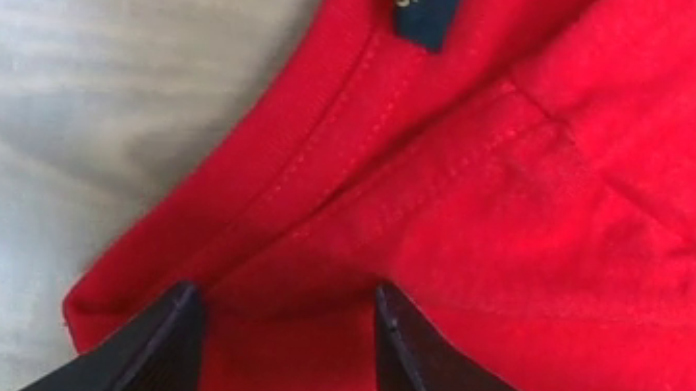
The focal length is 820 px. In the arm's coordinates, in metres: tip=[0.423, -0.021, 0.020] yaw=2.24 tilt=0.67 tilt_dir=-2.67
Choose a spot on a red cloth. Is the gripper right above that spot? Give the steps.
Red cloth: pixel (672, 179)
Where the gripper would land: (279, 299)
Gap right in the picture: about 0.074 m
Gap up in the picture: about 0.021 m
Picture right, in the arm's axes = (cos(yaw), sin(yaw)) = (cos(2.24), sin(2.24)) = (-0.620, 0.784)
Picture up, in the arm's axes = (-sin(yaw), cos(yaw)) = (-0.784, -0.620)
Move = gap right * picture right + gap up * picture up = 0.074 * (-0.620, 0.784) + 0.021 * (-0.784, -0.620) = (-0.062, 0.045) m
Target = tip + move = (0.423, -0.021) + (-0.062, 0.045) = (0.361, 0.024) m
Length of the move = sqrt((-0.062)^2 + 0.045^2) = 0.077 m
Lined up (within 0.02 m)? 0.077 >= 0.02, so no
